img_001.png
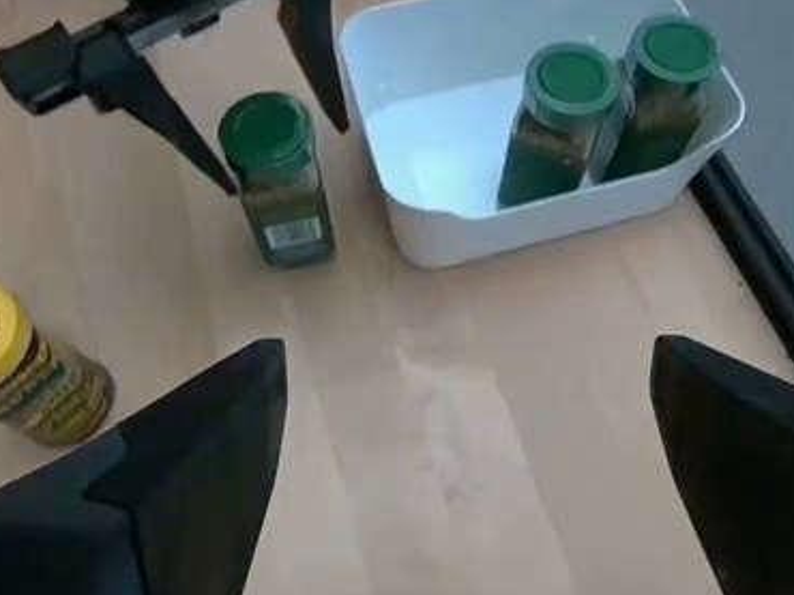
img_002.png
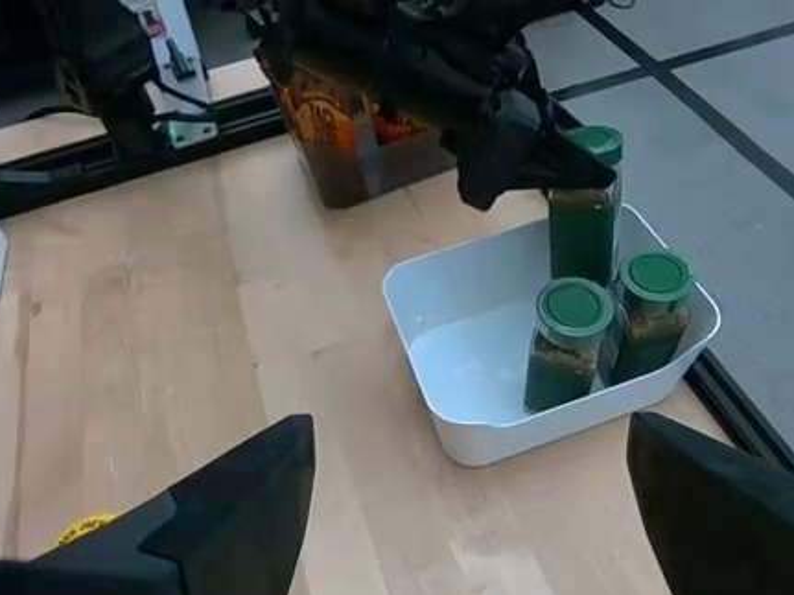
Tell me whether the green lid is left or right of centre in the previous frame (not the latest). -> right
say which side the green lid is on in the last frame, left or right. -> right
